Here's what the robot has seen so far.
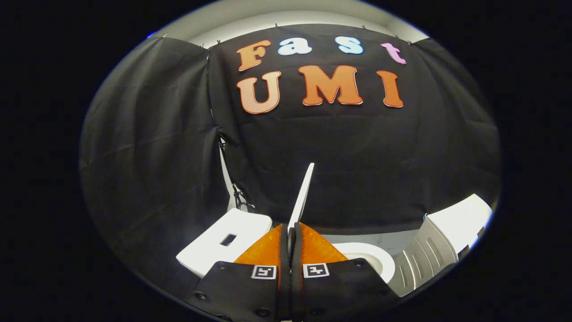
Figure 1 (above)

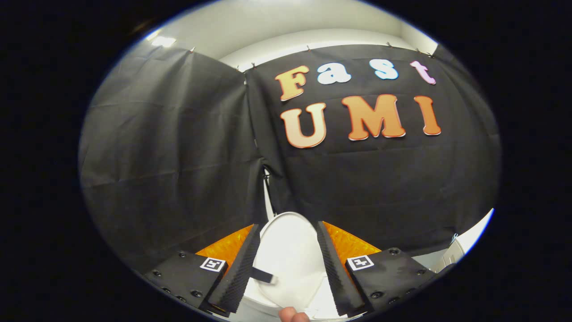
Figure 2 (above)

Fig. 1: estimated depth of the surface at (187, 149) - 0.79 metres.
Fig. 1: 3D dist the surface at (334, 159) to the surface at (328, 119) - 0.31 metres.
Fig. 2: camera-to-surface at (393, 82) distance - 0.66 metres.
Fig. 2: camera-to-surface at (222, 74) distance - 0.90 metres.
